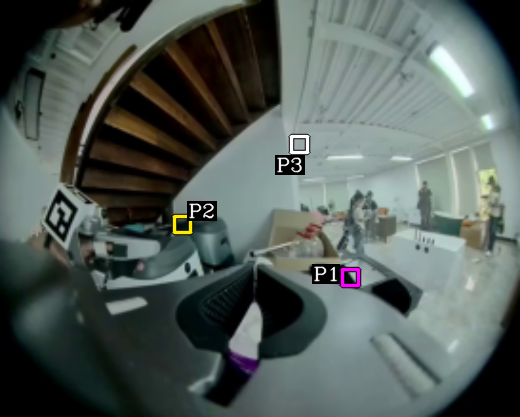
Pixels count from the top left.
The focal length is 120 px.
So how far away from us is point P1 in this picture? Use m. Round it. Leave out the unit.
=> 0.4
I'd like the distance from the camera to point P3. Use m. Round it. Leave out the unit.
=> 2.8
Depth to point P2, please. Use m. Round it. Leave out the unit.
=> 1.0
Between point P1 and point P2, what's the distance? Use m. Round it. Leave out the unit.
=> 1.2
